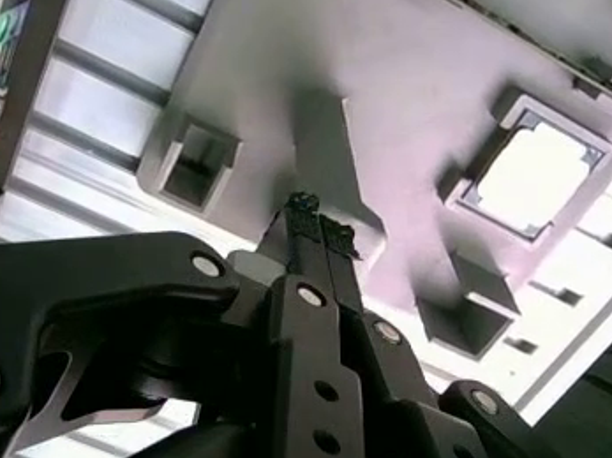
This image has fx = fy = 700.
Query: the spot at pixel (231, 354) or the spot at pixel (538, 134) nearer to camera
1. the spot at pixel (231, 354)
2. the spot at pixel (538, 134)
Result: 1.
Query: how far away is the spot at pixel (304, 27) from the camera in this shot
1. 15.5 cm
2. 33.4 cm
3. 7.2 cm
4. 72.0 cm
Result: 2.
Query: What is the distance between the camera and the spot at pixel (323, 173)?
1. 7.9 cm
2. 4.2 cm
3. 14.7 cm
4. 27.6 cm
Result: 4.
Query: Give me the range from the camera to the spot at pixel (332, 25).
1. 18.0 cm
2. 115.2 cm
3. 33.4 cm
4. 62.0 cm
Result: 3.
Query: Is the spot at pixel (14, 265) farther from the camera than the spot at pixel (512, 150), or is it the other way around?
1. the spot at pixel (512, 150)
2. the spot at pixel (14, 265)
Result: 1.
